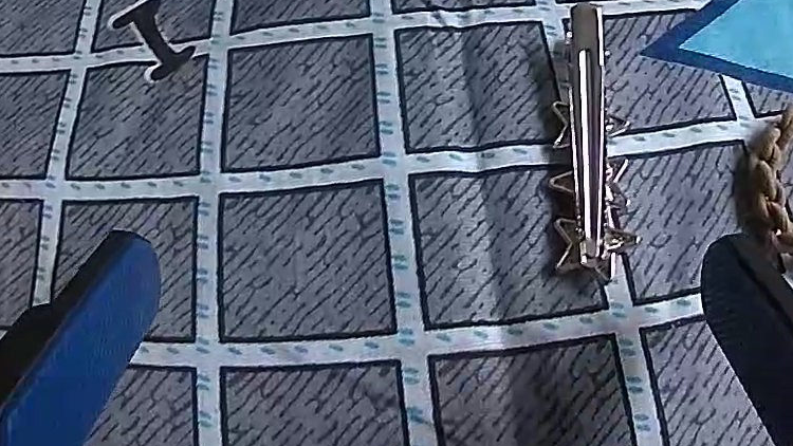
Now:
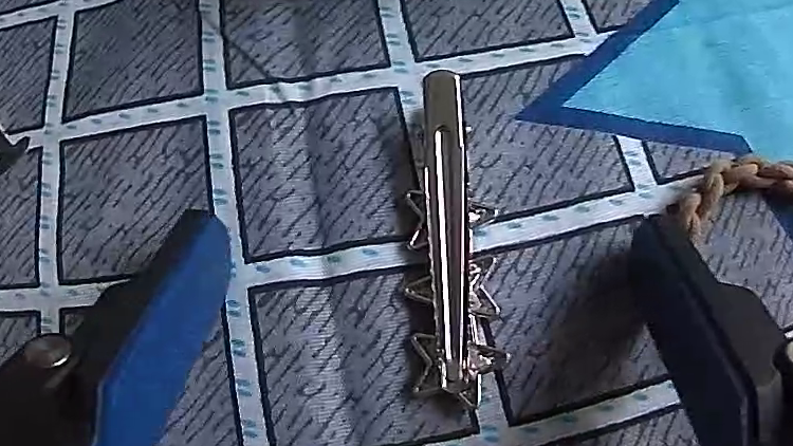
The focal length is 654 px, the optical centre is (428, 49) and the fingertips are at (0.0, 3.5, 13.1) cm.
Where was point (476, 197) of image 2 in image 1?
[609, 111]
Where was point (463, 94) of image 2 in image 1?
[601, 28]
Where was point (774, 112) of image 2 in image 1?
out of view
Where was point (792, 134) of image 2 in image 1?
out of view
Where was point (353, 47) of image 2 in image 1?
out of view
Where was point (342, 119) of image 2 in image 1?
[495, 43]
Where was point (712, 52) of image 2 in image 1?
out of view
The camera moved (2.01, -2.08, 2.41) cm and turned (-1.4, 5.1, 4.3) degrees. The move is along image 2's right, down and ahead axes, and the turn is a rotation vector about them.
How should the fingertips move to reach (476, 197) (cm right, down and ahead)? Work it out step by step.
Same point in image 1: (609, 111)
Lens distortion: small
Corrected for the turn = (609, 111) rotated by (1.4, -5.1, -4.3) degrees = (551, 83)
Parallax in y = 83 - 197 = -114 px
Pixels from centre = 83 - 49 = 34 px
Depth = (focal length × move down - pixels from centre × move ahead) / parallax = (654 × (-2.08) - 34 × 2.41) / (-114) = (-1360.32 - 81.94) / (-114) = -1442.26 / (-114) = 12.7 cm
Right of the camera = (x - centre x) × depth / focal length = (476 - 428) × 12.7 / 654 = 0.9 cm
Down from the camera = (y - centre y) × depth / focal length = (197 - 49) × 12.7 / 654 = 2.9 cm
From the fingertips = (right, down, depth) - fingertips = (0.9, 2.9, 12.7) - (0.0, 3.5, 13.1) = (0.9, -0.6, -0.4) cm
Between the fingers? yes
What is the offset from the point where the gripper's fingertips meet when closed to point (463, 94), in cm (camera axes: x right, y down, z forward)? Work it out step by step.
Same point in image 1: (601, 28)
Lens distortion: small
Corrected for the turn = (601, 28) rotated by (1.4, -5.1, -4.3) degrees = (538, 2)
Parallax in y = 2 - 94 = -92 px
Pixels from centre = 2 - 49 = -47 px
Depth = (focal length × move down - pixels from centre × move ahead) / parallax = (654 × (-2.08) - (-47) × 2.41) / (-92) = (-1360.32 - (-113.27)) / (-92) = -1247.05 / (-92) = 13.6 cm
Right of the camera = (x - centre x) × depth / focal length = (463 - 428) × 13.6 / 654 = 0.7 cm
Down from the camera = (y - centre y) × depth / focal length = (94 - 49) × 13.6 / 654 = 0.9 cm
From the fingertips = (right, down, depth) - fingertips = (0.7, 0.9, 13.6) - (0.0, 3.5, 13.1) = (0.7, -2.6, 0.5) cm
Between the fingers? no
